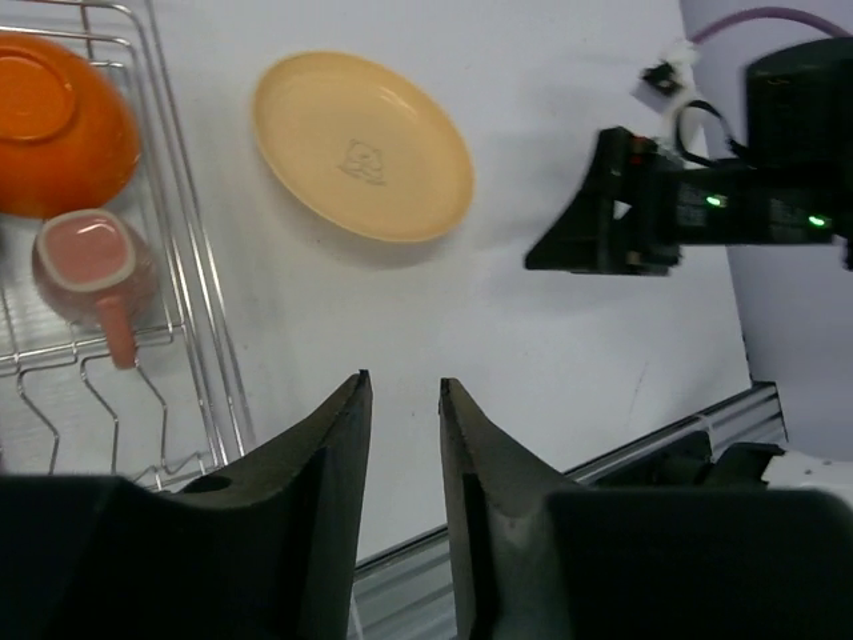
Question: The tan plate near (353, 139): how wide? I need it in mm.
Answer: 218 mm.

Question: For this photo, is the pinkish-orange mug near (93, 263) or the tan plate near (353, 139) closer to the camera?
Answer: The pinkish-orange mug.

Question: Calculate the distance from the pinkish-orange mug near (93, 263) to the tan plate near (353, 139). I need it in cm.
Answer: 26.9 cm.

